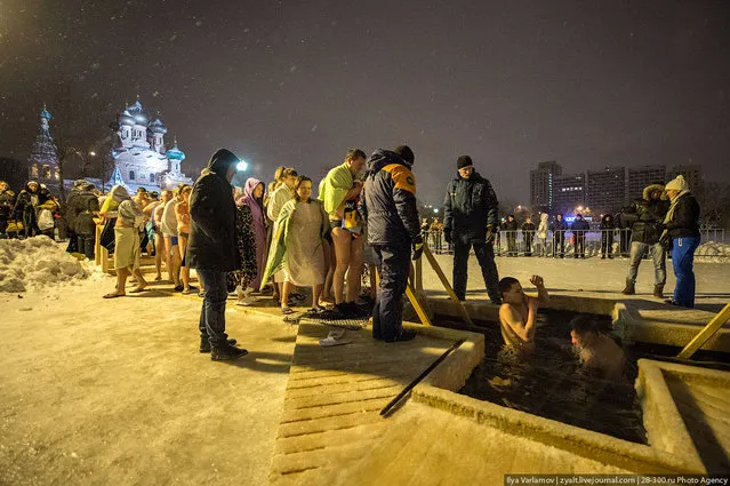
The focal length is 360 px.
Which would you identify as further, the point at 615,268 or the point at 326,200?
the point at 615,268

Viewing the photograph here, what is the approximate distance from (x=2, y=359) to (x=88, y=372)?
1134 mm

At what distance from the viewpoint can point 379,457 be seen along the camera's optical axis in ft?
5.81

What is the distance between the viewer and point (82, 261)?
10.1m

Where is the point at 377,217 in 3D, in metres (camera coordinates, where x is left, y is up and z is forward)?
(-0.13, 0.25, 3.59)

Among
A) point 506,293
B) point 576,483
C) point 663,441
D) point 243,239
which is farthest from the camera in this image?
point 243,239

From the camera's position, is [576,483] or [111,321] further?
[111,321]

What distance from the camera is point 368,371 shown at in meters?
2.85

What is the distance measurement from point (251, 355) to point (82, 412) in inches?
56.1

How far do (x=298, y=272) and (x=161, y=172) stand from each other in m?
85.9

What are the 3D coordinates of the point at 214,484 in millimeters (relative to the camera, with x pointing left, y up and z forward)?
(766, -1225, 1810)

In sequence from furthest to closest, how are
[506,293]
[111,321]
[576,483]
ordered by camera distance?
[111,321]
[506,293]
[576,483]

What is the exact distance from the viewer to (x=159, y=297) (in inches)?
252

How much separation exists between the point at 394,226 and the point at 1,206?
1685cm

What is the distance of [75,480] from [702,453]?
3.19m

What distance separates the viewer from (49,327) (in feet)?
15.1

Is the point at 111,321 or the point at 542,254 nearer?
the point at 111,321

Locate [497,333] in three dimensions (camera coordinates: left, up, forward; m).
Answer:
(-1.74, -1.18, 4.67)

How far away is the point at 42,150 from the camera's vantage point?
5297 cm

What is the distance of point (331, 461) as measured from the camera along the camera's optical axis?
1.80 meters

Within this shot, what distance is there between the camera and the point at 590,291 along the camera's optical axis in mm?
6598

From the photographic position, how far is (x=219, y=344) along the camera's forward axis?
354cm

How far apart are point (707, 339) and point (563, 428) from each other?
2674mm
